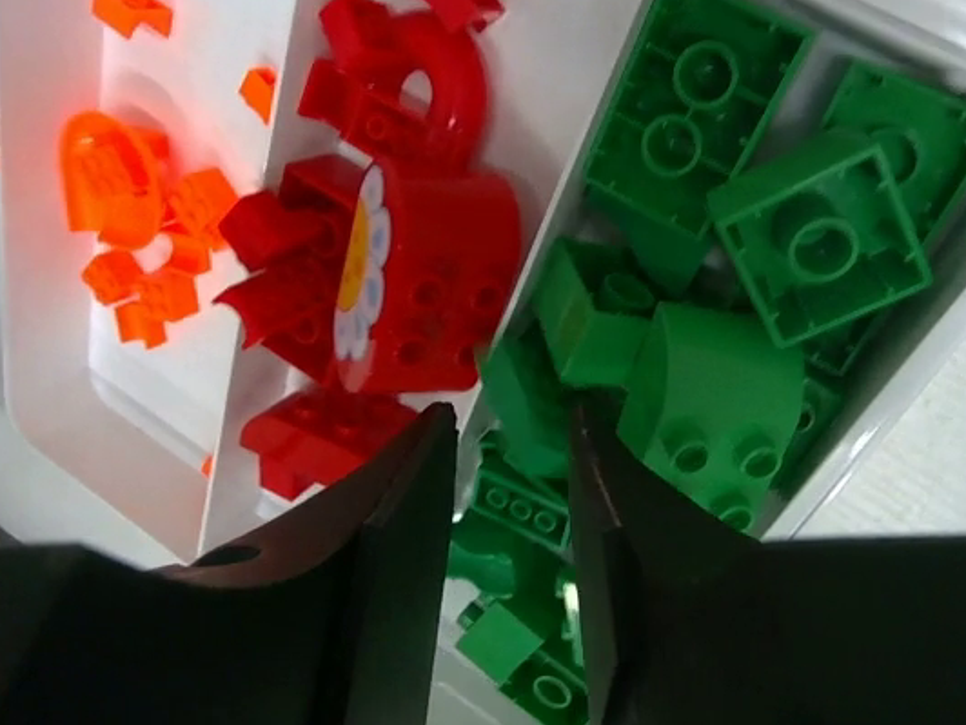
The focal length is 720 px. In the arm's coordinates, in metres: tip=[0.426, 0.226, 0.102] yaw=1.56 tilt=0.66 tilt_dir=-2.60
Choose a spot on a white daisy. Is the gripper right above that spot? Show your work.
White daisy: pixel (364, 289)
Where the gripper would land: (561, 365)
Offset right in the image ≈ -0.050 m
Offset up in the image ≈ 0.016 m
Image right, in the arm's axes = (cos(yaw), sin(yaw)) = (cos(1.56), sin(1.56)) = (0.011, 1.000)
Image up, in the arm's axes = (-sin(yaw), cos(yaw)) = (-1.000, 0.011)
Move = offset right · image right + offset up · image up = -0.050 · (0.011, 1.000) + 0.016 · (-1.000, 0.011) = (-0.017, -0.050) m
Goal = tip + move = (0.426, 0.226) + (-0.017, -0.050) = (0.409, 0.176) m
Length of the move = √((-0.017)² + (-0.050)²) = 0.053 m
Lined up (within 0.02 m)? 0.053 ≥ 0.02, so no
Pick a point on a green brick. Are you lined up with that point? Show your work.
Green brick: pixel (816, 231)
Where the gripper would land: (561, 365)
Offset right in the image ≈ 0.055 m
Offset up in the image ≈ 0.038 m
Image right, in the arm's axes = (cos(yaw), sin(yaw)) = (cos(1.56), sin(1.56)) = (0.011, 1.000)
Image up, in the arm's axes = (-sin(yaw), cos(yaw)) = (-1.000, 0.011)
Move = offset right · image right + offset up · image up = 0.055 · (0.011, 1.000) + 0.038 · (-1.000, 0.011) = (-0.037, 0.055) m
Goal = tip + move = (0.426, 0.226) + (-0.037, 0.055) = (0.389, 0.281) m
Length of the move = √((-0.037)² + 0.055²) = 0.066 m
Lined up (within 0.02 m)? 0.066 ≥ 0.02, so no
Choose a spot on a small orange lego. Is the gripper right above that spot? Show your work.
Small orange lego: pixel (126, 8)
Where the gripper would land: (561, 365)
Offset right in the image ≈ -0.147 m
Offset up in the image ≈ 0.090 m
Image right, in the arm's axes = (cos(yaw), sin(yaw)) = (cos(1.56), sin(1.56)) = (0.011, 1.000)
Image up, in the arm's axes = (-sin(yaw), cos(yaw)) = (-1.000, 0.011)
Move = offset right · image right + offset up · image up = -0.147 · (0.011, 1.000) + 0.090 · (-1.000, 0.011) = (-0.092, -0.146) m
Goal = tip + move = (0.426, 0.226) + (-0.092, -0.146) = (0.334, 0.080) m
Length of the move = √((-0.092)² + (-0.146)²) = 0.173 m
Lined up (within 0.02 m)? 0.173 ≥ 0.02, so no
